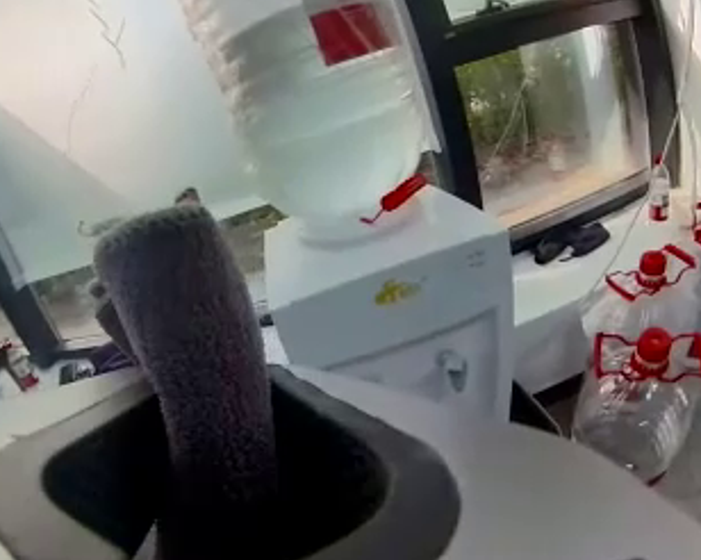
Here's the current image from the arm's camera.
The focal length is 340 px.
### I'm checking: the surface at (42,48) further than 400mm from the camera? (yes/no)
Yes

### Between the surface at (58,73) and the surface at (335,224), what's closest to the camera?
The surface at (335,224)

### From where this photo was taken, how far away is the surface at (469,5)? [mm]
869mm

